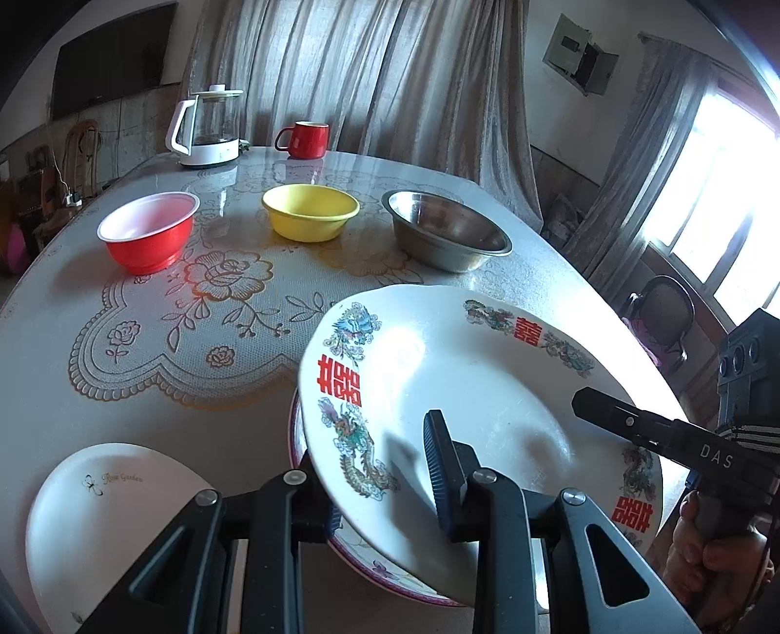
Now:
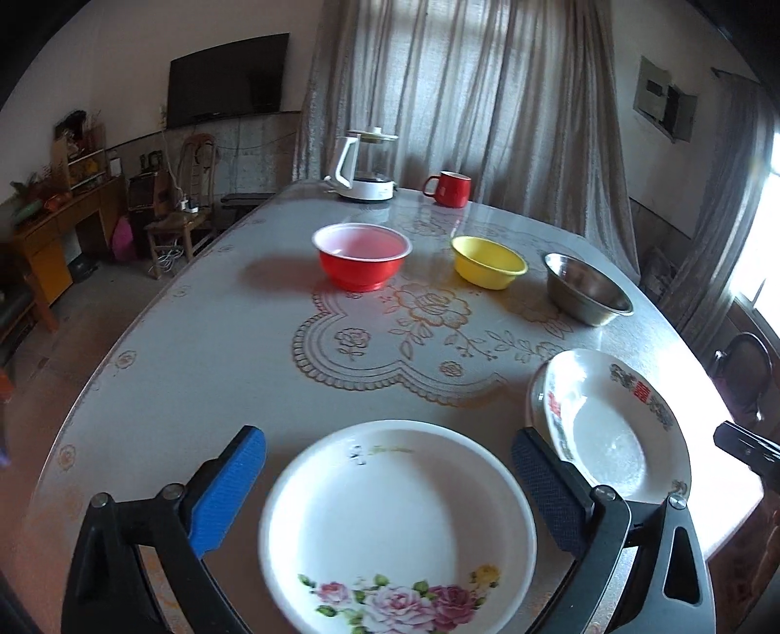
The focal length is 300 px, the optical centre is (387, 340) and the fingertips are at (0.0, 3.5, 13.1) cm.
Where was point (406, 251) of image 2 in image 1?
[189, 213]
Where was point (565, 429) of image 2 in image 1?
[367, 415]
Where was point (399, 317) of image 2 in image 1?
[178, 297]
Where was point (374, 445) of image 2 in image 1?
[104, 473]
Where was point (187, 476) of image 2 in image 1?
out of view
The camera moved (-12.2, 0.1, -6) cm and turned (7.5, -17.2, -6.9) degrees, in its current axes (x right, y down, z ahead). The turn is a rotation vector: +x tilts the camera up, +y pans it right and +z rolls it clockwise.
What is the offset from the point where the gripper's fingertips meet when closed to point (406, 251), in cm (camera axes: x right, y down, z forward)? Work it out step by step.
In image 1: (189, 213)
Lens distortion: too large to triangulate
Depth ≈ 33.7 cm
Right of the camera ≈ 2.2 cm
Down from the camera ≈ -10.3 cm
From the fingertips = (right, down, depth) - fingertips = (2.2, -10.3, 33.7) - (0.0, 3.5, 13.1) = (2.2, -13.8, 20.6) cm
Between the fingers? no
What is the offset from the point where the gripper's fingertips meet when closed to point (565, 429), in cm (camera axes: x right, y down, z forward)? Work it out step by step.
In image 1: (367, 415)
Lens distortion: too large to triangulate
Depth ≈ 21.6 cm
Right of the camera ≈ 15.3 cm
Down from the camera ≈ 7.6 cm
From the fingertips = (right, down, depth) - fingertips = (15.3, 7.6, 21.6) - (0.0, 3.5, 13.1) = (15.3, 4.1, 8.5) cm
Between the fingers? no
